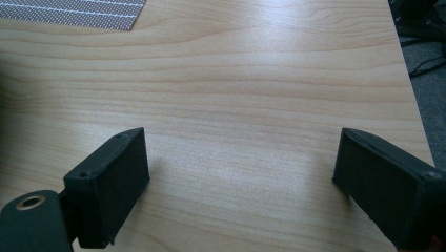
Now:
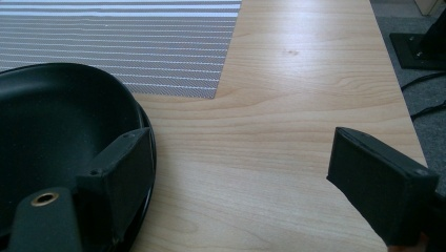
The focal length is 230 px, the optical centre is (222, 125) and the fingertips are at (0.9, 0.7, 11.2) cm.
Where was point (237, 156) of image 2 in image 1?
[151, 116]
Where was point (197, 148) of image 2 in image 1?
[91, 102]
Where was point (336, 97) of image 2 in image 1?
[307, 34]
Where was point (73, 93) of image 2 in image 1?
out of view
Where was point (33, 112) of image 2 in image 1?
out of view
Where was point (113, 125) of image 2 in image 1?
out of view
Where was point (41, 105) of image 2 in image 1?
out of view
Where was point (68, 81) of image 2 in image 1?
out of view
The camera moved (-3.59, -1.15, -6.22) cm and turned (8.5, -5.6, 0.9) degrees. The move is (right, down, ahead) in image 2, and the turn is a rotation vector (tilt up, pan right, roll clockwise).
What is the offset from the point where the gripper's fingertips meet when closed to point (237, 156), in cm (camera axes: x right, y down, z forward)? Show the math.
In image 1: (151, 116)
Lens distortion: small
Without the rotation = (151, 116) rotated by (-8.5, 5.6, -0.9) degrees = (175, 151)
Shift in x = 175 - 237 = -62 px
Pixels from centre = 175 - 222 = -47 px
Depth = (focal length * move right - pixels from centre * move ahead) / shift = (230 * (-3.59) - (-47) * (-6.22)) / (-62) = (-825.7 - 292.34) / (-62) = -1118.04 / (-62) = 18.0 cm
Right of the camera = (x - centre x) * depth / focal length = (237 - 222) * 18.0 / 230 = 1.2 cm
Down from the camera = (y - centre y) * depth / focal length = (156 - 125) * 18.0 / 230 = 2.4 cm
From the fingertips = (right, down, depth) - fingertips = (1.2, 2.4, 18.0) - (0.9, 0.7, 11.2) = (0.3, 1.7, 6.8) cm
Would the fingertips close on that exact spot? no
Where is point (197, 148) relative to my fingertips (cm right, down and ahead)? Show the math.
In image 1: (91, 102)
Lens distortion: small
Without the rotation = (91, 102) rotated by (-8.5, 5.6, -0.9) degrees = (120, 138)
Shift in x = 120 - 197 = -77 px
Pixels from centre = 120 - 222 = -102 px
Depth = (focal length * move right - pixels from centre * move ahead) / shift = (230 * (-3.59) - (-102) * (-6.22)) / (-77) = (-825.7 - 634.44) / (-77) = -1460.14 / (-77) = 19.0 cm
Right of the camera = (x - centre x) * depth / focal length = (197 - 222) * 19.0 / 230 = -2.1 cm
Down from the camera = (y - centre y) * depth / focal length = (148 - 125) * 19.0 / 230 = 1.9 cm
From the fingertips = (right, down, depth) - fingertips = (-2.1, 1.9, 19.0) - (0.9, 0.7, 11.2) = (-3.0, 1.2, 7.8) cm
Would the fingertips close on that exact spot? no
